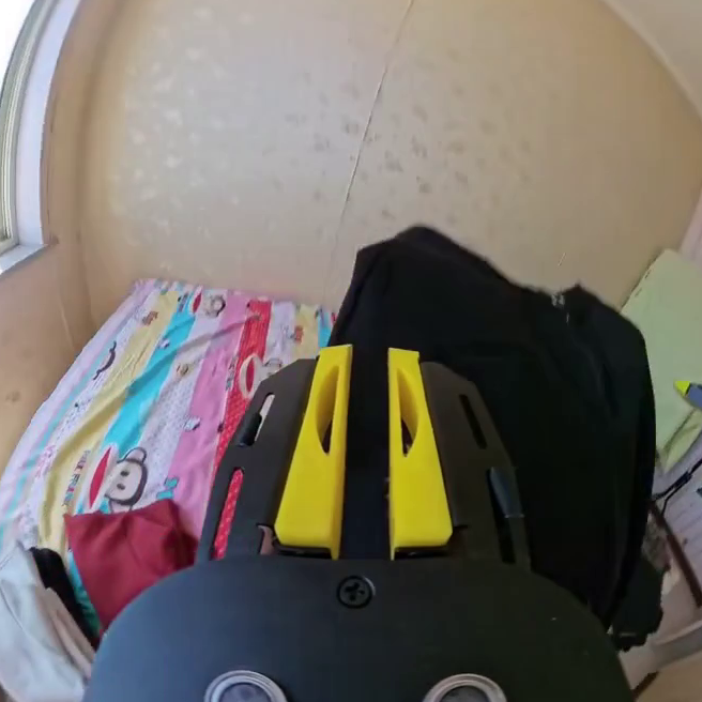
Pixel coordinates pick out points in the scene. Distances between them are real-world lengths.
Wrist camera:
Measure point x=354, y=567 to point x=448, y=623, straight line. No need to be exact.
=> ~2 cm
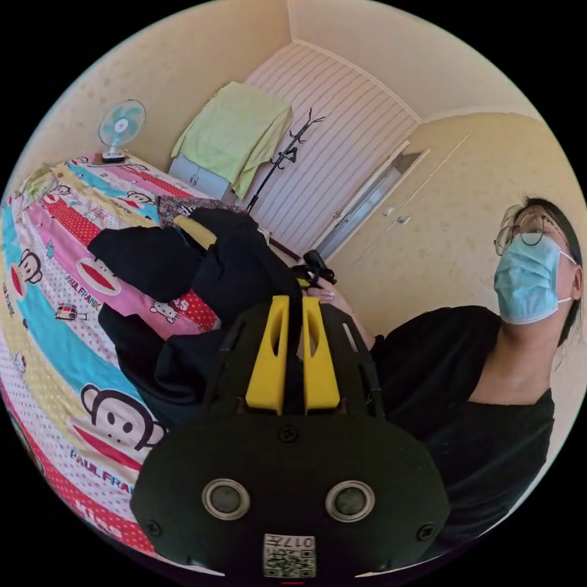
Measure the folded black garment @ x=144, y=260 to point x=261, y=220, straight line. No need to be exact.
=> ~210 cm
